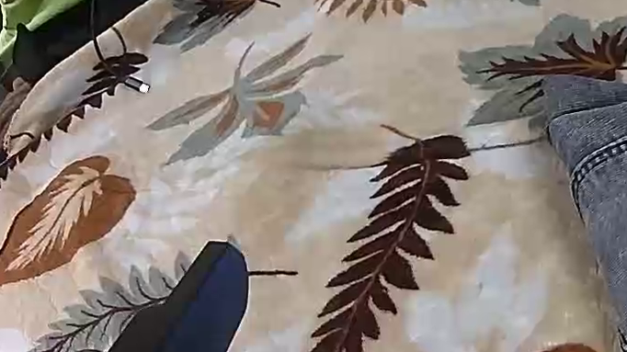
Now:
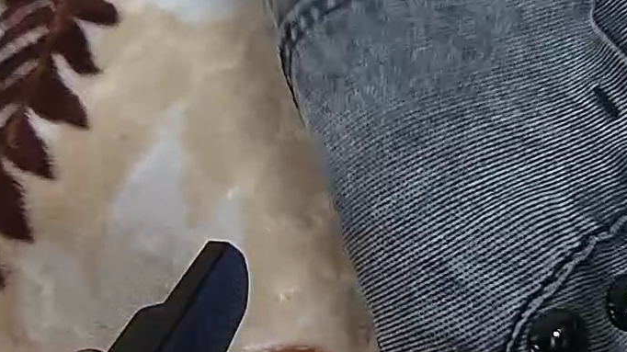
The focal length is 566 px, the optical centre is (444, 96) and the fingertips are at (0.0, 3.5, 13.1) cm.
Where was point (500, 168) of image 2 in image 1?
out of view
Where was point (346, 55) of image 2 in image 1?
[605, 184]
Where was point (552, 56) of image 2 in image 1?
out of view
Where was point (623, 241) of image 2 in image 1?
out of view
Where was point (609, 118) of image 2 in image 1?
out of view
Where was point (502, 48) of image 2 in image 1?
out of view
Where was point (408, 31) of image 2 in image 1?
out of view
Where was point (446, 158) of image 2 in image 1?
out of view
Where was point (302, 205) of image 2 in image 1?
[581, 272]
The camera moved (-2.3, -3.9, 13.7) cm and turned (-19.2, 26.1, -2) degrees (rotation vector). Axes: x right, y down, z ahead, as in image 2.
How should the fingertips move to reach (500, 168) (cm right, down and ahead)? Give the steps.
Same point in image 1: out of view, so can't triangulate
Estimated depth ≈ 13.4 cm
Right of the camera = (x − centre x) × depth / focal length = (500 − 444) × 13.4 / 566 = 1.3 cm
Down from the camera = (y − centre y) × depth / focal length = (168 − 96) × 13.4 / 566 = 1.7 cm
Offset = (right, down, depth) − fingertips = (1.3, 1.7, 13.4) − (0.0, 3.5, 13.1) = (1.3, -1.8, 0.3) cm
Is that point where the fingertips would close? maybe
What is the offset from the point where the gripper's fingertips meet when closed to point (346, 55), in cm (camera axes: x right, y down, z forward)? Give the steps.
Same point in image 1: (605, 184)
Lens distortion: too large to triangulate
Estimated depth ≈ 13.7 cm
Right of the camera = (x − centre x) × depth / focal length = (346 − 444) × 13.7 / 566 = -2.4 cm
Down from the camera = (y − centre y) × depth / focal length = (55 − 96) × 13.7 / 566 = -1.0 cm
Offset = (right, down, depth) − fingertips = (-2.4, -1.0, 13.7) − (0.0, 3.5, 13.1) = (-2.4, -4.5, 0.6) cm
Is that point where the fingertips would close? no
